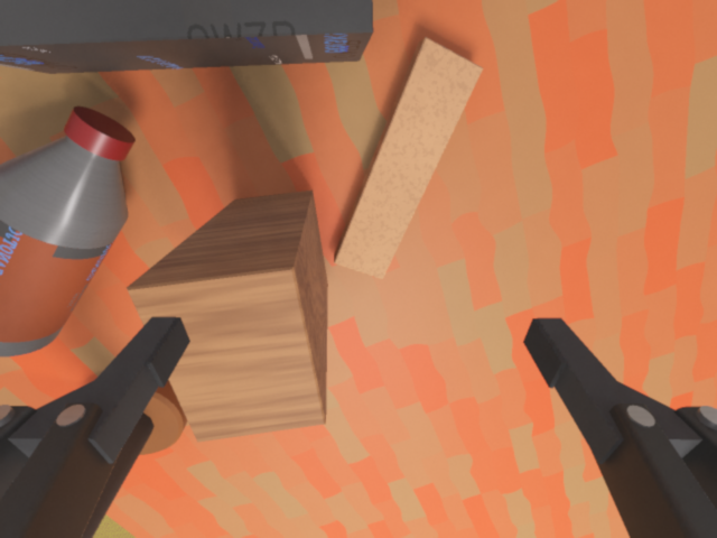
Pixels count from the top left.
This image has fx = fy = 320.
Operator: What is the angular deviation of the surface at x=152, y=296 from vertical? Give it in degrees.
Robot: roughly 90°
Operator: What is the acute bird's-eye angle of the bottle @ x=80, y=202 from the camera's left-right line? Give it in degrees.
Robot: roughly 50°
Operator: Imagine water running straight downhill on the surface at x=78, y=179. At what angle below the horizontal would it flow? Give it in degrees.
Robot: roughly 38°
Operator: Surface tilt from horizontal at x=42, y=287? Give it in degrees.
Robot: roughly 40°
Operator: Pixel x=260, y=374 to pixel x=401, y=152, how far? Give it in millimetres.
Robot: roughly 164 millimetres
